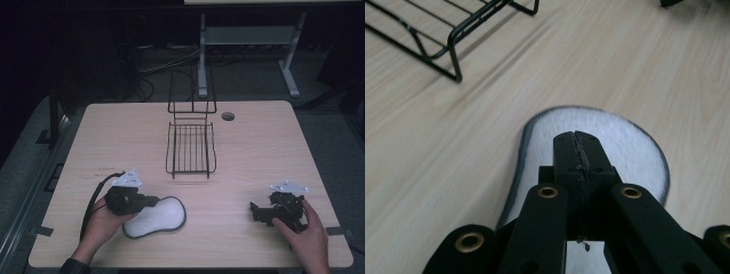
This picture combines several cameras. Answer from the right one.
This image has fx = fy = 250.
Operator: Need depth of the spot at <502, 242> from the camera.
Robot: About 6cm
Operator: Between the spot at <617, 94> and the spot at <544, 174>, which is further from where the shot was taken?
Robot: The spot at <617, 94>
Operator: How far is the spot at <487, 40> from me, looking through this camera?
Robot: About 21cm
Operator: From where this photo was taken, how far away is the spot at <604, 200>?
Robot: About 8cm
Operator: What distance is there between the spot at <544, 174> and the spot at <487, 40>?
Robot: About 17cm
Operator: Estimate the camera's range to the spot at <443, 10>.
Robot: About 22cm
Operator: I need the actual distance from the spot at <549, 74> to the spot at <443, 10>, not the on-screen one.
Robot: About 12cm
